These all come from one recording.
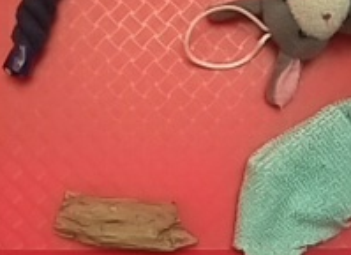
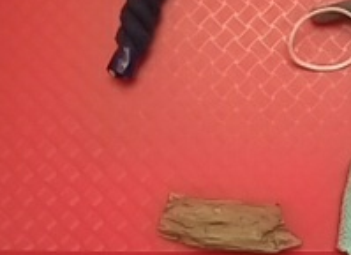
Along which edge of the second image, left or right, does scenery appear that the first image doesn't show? left
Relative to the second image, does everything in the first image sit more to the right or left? left
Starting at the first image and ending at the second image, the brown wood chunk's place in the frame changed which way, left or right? right
